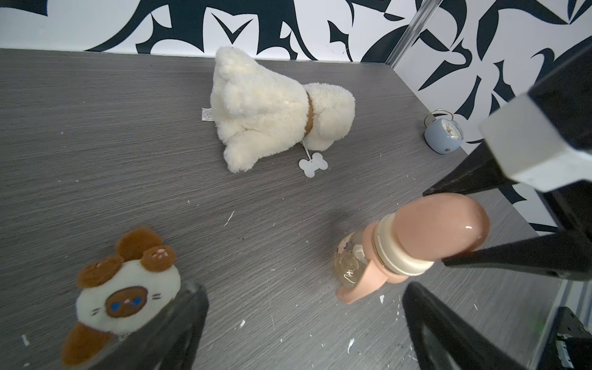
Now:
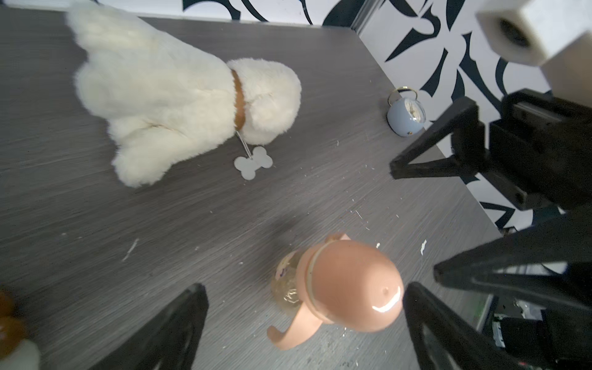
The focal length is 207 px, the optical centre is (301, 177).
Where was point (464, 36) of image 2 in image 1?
[497, 64]
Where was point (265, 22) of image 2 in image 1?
[315, 60]
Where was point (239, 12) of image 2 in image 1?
[296, 53]
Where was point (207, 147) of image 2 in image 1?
[283, 147]
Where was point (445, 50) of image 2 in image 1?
[478, 77]
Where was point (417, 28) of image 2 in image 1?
[449, 60]
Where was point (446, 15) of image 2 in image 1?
[477, 48]
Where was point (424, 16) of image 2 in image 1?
[455, 49]
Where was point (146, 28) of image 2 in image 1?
[254, 62]
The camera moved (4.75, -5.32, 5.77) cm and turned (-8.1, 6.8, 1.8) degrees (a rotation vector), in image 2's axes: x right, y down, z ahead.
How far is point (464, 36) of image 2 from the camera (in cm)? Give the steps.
Match in image 1: (497, 64)
Lens distortion: small, but non-square pixels can throw off triangulation
Estimated depth ≈ 52.6 cm
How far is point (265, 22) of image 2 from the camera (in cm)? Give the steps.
Match in image 1: (315, 60)
Lens distortion: small, but non-square pixels can throw off triangulation
Estimated depth ≈ 50.4 cm
